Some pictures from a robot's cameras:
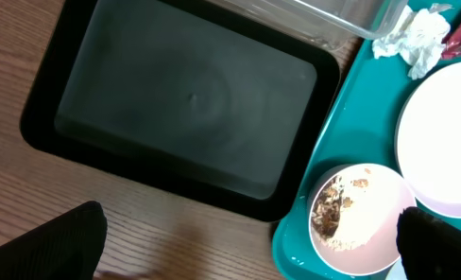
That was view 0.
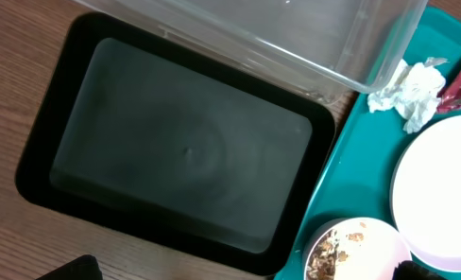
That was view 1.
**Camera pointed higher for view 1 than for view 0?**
Yes

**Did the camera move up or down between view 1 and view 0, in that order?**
Down

